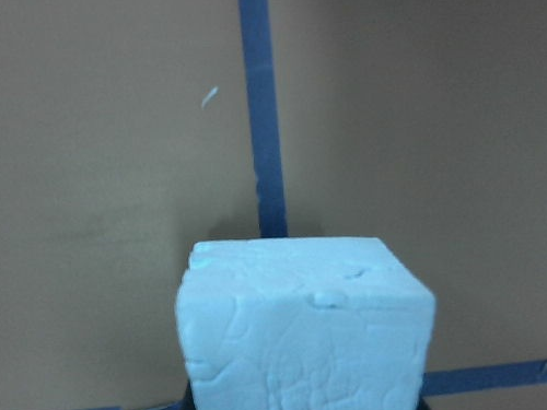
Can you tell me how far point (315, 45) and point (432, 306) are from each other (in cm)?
10.1

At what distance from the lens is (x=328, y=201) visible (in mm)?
185

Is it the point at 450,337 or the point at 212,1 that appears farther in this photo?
the point at 450,337

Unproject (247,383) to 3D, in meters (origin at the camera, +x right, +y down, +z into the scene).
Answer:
(-0.006, 0.042, 0.118)

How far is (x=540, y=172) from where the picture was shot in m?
0.19

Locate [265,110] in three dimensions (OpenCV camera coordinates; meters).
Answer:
(-0.003, -0.033, 0.179)

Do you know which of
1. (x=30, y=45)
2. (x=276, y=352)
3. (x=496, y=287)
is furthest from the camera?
(x=496, y=287)

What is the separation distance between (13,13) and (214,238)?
0.10 m

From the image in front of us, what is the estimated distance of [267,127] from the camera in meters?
0.18

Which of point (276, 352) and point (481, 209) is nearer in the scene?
point (276, 352)

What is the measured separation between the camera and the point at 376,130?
18.2 cm

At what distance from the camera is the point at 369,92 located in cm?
18.0

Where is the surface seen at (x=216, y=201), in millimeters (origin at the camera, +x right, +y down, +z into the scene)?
(-21, -1, 183)

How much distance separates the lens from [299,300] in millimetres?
115

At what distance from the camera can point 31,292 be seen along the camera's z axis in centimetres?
18.3

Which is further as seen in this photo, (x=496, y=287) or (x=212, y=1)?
(x=496, y=287)

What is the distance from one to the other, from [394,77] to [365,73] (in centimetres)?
1.0

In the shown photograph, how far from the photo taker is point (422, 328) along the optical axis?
0.12 metres

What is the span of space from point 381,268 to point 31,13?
0.14 meters

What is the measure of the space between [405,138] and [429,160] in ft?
0.04

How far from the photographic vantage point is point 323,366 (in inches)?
4.67

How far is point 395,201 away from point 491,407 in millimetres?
92

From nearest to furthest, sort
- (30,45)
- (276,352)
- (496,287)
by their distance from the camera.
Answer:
1. (276,352)
2. (30,45)
3. (496,287)
